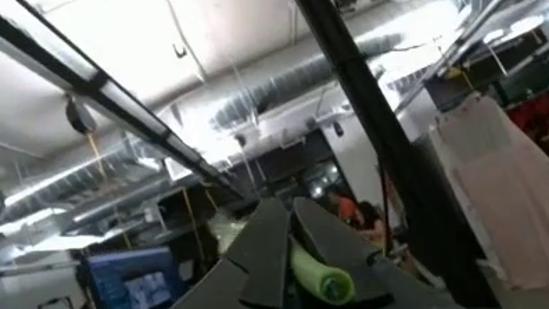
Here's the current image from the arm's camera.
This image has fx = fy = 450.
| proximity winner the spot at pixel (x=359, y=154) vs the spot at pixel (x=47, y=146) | the spot at pixel (x=47, y=146) |
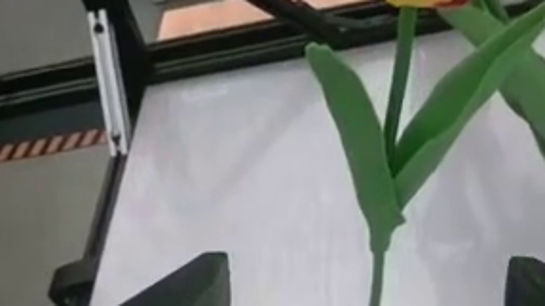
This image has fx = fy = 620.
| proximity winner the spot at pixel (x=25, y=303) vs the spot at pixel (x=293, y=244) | the spot at pixel (x=293, y=244) |
